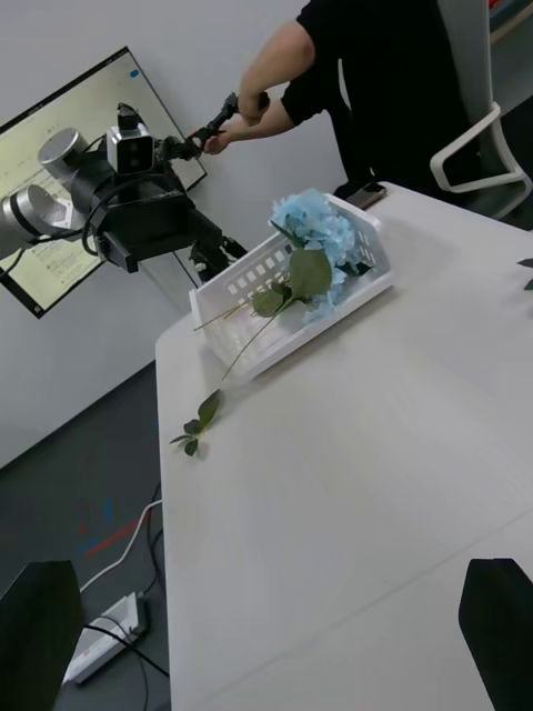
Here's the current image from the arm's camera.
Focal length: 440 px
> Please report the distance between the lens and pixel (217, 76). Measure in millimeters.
Close to 2102 mm.
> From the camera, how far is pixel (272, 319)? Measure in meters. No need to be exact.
The depth is 0.89 m.
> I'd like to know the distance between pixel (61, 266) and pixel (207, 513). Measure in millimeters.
Close to 1735 mm.
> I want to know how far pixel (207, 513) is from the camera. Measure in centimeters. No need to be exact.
Its depth is about 64 cm.
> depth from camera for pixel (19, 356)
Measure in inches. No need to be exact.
I'd estimate 101 in.
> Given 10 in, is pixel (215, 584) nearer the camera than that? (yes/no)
no
